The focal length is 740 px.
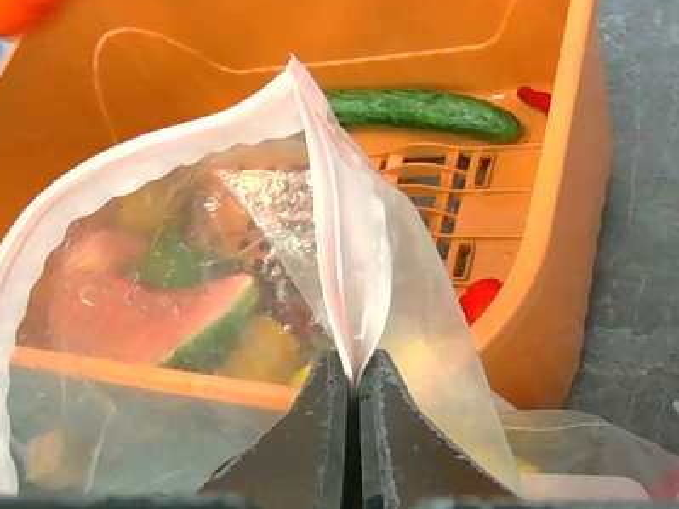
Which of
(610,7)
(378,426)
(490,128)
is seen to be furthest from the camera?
(610,7)

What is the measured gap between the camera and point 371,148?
50.9cm

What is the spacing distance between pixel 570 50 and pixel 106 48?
36.0 cm

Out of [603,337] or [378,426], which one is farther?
[603,337]

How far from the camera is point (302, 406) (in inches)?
4.37

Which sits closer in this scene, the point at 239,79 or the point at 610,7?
the point at 610,7

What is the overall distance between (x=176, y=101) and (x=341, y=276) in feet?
1.54

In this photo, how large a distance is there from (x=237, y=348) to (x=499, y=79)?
324 millimetres

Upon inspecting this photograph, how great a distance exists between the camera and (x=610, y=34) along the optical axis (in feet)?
1.61

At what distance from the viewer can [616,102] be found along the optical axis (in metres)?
0.46

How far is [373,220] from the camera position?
145mm

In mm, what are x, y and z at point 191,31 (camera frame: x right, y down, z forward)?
(-103, -156, 525)

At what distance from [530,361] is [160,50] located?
37.8cm

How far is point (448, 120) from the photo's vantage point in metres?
0.46

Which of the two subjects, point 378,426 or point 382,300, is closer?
point 378,426

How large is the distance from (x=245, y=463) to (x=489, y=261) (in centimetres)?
35.2

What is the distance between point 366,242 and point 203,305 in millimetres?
77

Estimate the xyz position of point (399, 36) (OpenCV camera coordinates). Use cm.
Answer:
(3.8, -13.7, 46.9)

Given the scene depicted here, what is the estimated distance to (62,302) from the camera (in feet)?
0.69

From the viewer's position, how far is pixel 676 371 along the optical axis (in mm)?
369

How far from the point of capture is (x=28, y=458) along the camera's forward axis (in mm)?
206

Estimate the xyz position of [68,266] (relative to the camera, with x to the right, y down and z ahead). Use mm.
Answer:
(-77, 4, 211)

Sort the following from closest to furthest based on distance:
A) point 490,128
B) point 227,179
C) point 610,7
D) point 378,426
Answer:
point 378,426
point 227,179
point 490,128
point 610,7
